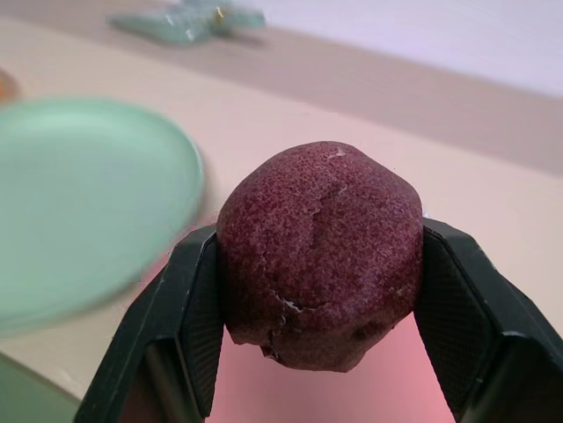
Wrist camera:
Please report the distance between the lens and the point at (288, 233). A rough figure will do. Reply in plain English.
The point at (288, 233) sits 7 centimeters from the camera.
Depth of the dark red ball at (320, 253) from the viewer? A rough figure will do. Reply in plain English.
The image puts the dark red ball at (320, 253) at a depth of 7 centimeters.
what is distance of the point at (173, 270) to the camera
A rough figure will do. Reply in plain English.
From the viewpoint of this photo, the point at (173, 270) is 7 centimeters away.
